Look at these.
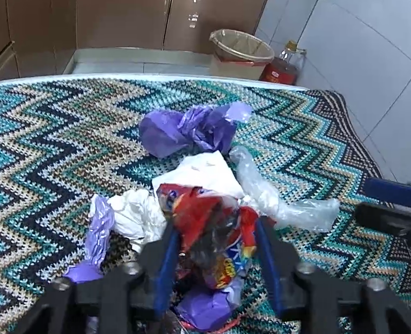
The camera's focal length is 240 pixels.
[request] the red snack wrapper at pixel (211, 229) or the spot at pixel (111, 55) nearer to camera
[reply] the red snack wrapper at pixel (211, 229)
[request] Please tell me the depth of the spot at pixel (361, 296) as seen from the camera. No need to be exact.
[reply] 61 mm
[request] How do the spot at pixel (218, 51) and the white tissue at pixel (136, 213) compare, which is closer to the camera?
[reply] the white tissue at pixel (136, 213)
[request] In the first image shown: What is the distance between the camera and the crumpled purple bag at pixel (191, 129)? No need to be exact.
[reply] 208 mm
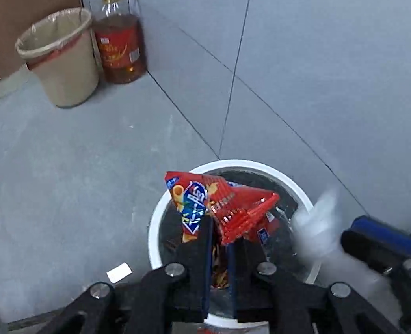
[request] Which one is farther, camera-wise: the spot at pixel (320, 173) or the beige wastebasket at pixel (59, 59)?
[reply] the beige wastebasket at pixel (59, 59)
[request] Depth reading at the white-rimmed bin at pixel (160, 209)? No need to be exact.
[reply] 330 mm
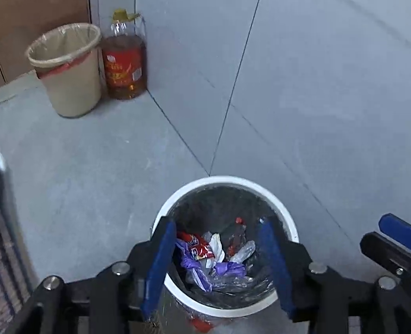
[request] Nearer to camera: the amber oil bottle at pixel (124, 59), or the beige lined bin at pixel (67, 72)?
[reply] the beige lined bin
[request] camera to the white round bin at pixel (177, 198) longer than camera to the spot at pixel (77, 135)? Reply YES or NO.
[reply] NO
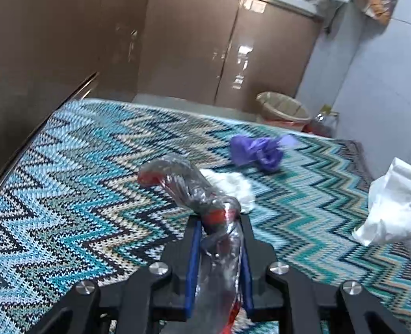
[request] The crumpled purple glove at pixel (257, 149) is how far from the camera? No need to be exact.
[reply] 333 mm
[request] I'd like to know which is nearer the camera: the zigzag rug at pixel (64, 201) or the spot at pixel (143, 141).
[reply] the zigzag rug at pixel (64, 201)
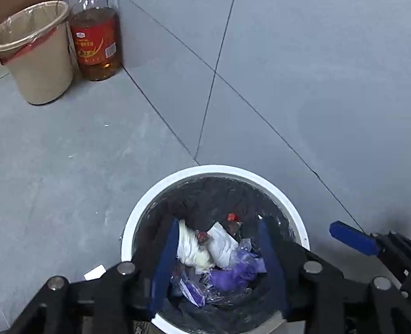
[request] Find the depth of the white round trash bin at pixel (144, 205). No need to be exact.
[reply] 301 mm
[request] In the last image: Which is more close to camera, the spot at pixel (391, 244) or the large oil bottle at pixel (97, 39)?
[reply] the spot at pixel (391, 244)
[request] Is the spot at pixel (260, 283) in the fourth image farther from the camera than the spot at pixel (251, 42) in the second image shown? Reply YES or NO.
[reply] NO
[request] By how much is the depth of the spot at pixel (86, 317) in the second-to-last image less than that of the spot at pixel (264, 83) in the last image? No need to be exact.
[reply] 266 mm
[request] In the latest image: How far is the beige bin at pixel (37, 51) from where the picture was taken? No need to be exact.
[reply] 493 mm
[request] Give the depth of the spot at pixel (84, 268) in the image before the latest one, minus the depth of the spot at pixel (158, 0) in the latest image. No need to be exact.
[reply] -233 mm
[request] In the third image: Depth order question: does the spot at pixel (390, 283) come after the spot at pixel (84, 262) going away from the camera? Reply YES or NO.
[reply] NO
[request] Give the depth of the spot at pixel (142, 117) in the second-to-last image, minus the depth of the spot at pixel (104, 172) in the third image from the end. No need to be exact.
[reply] -340 mm
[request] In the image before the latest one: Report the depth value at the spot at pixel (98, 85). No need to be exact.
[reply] 670 mm
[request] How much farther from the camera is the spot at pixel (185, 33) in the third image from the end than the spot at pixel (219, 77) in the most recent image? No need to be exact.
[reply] 142 mm
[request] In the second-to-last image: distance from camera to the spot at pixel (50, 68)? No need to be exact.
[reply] 373 mm
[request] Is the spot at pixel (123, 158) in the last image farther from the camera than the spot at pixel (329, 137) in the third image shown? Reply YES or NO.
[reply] YES
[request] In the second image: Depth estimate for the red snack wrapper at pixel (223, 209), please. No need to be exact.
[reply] 127 mm
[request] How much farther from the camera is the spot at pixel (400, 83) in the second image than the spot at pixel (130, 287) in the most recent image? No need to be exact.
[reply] 102 mm
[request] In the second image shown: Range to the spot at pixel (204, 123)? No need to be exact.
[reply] 660 mm
